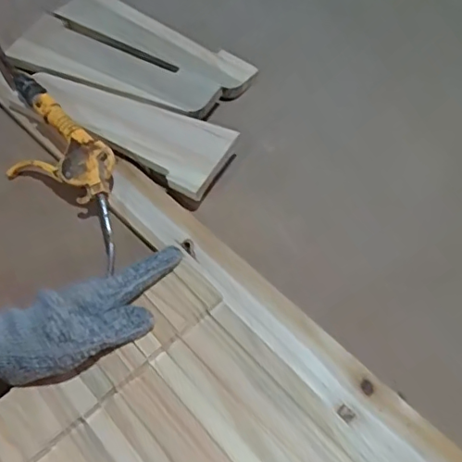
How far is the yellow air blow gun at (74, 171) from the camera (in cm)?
56.6
